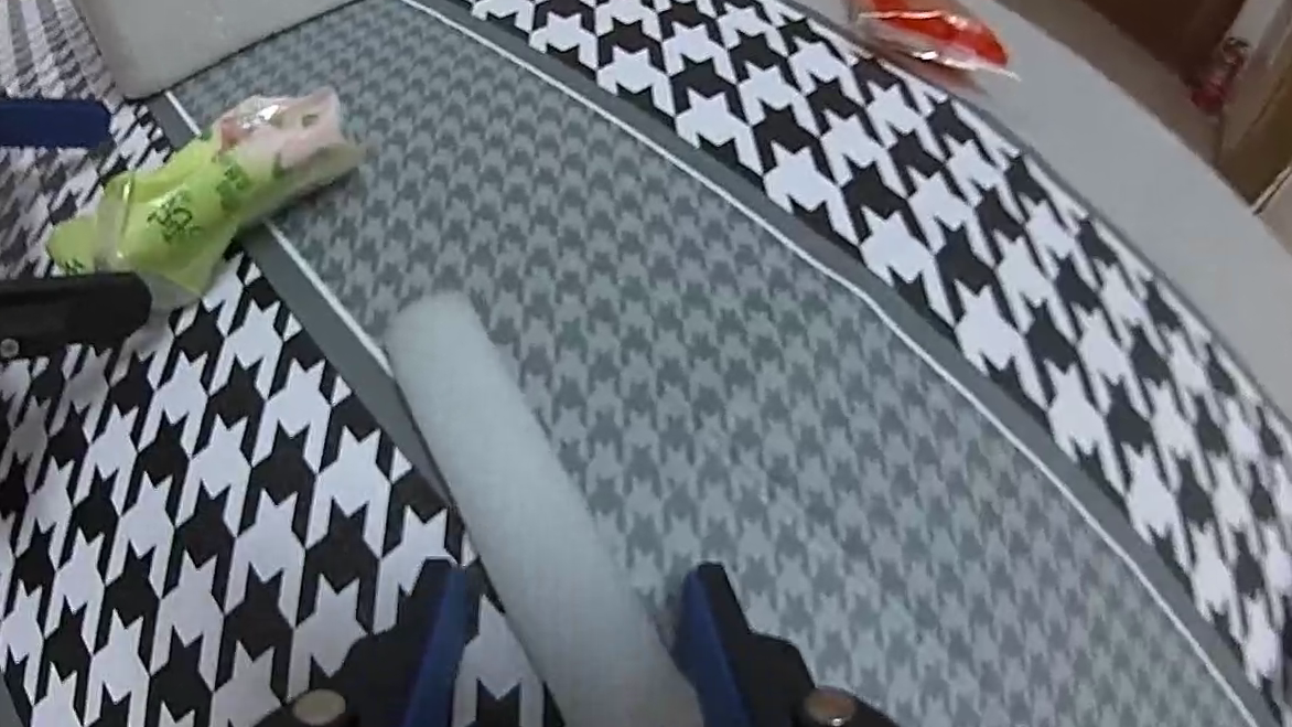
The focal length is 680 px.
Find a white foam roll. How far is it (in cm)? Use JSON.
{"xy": [573, 608], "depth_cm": 11.9}
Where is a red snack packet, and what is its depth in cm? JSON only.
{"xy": [898, 15], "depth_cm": 21.5}
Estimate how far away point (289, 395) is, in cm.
14.8
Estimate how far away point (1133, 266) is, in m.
0.18
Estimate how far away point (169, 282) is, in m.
0.15
